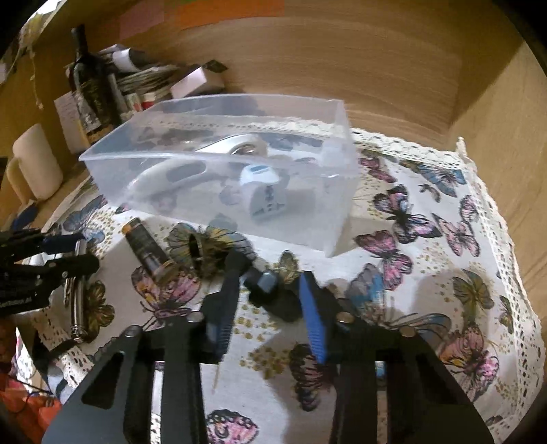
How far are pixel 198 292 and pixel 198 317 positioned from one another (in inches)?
2.69

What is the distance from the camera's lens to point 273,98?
218 millimetres

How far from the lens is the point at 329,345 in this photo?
6.6 cm

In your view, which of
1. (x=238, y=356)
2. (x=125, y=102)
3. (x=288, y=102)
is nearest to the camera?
(x=238, y=356)

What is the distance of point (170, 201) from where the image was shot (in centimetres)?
16.4

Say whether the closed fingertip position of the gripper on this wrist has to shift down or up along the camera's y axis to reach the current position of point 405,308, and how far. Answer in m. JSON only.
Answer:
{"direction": "down", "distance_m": 0.023}

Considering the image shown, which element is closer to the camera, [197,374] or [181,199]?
[197,374]

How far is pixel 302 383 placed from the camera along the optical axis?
96 mm

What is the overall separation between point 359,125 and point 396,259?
0.281m

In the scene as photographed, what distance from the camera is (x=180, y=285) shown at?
14.2 cm

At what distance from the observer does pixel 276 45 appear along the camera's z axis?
25.9 cm

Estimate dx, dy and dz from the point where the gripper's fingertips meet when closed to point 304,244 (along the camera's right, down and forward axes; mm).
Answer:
(26, -23, 31)

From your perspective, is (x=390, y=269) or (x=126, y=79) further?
(x=126, y=79)

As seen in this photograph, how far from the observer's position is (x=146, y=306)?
128 mm

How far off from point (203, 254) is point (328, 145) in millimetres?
219

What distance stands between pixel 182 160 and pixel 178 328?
0.332 ft

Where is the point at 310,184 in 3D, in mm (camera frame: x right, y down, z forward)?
(24, -23, 114)

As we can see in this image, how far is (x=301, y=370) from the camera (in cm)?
10.3

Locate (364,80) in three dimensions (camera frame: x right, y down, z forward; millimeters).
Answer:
(162, -244, 264)

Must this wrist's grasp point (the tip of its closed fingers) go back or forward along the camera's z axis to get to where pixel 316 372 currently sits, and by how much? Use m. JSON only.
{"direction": "back", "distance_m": 0.029}

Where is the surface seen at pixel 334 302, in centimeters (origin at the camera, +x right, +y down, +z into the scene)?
(3.1, 3.6, 9.2)

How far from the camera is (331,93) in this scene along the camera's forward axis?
0.301 meters

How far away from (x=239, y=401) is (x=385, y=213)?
0.197m

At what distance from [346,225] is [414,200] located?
0.333 feet

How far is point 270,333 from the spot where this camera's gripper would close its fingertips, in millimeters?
31

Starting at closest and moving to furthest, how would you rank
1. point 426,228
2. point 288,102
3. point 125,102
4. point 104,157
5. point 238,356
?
point 238,356 < point 104,157 < point 426,228 < point 288,102 < point 125,102
